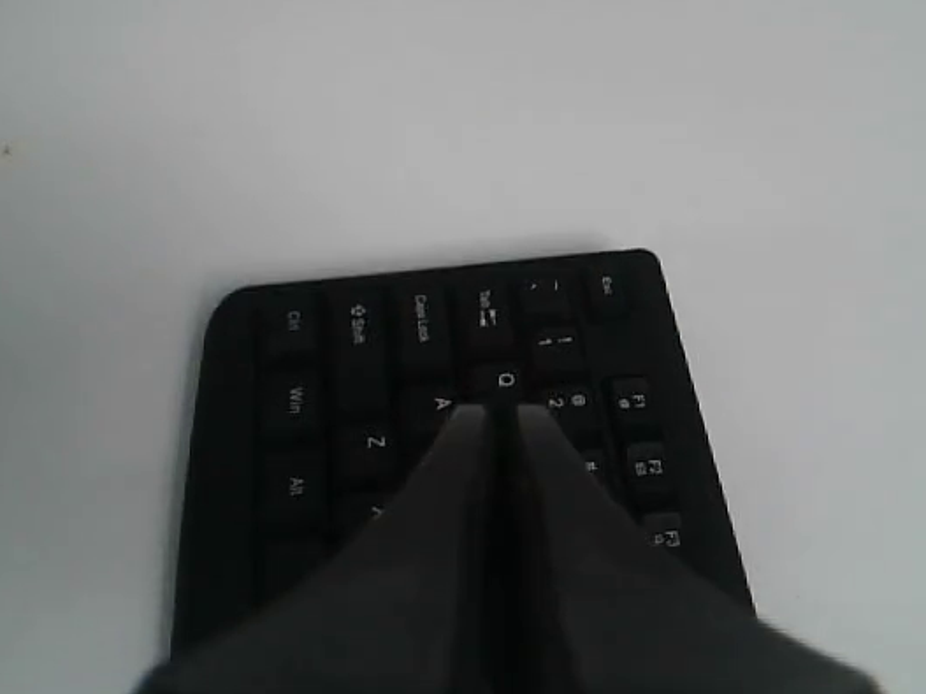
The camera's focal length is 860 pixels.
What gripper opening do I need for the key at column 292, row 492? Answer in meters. 0.017
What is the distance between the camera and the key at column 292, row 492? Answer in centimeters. 22.8
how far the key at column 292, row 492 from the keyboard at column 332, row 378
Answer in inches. 1.3
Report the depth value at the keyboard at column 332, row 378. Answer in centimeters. 24.6
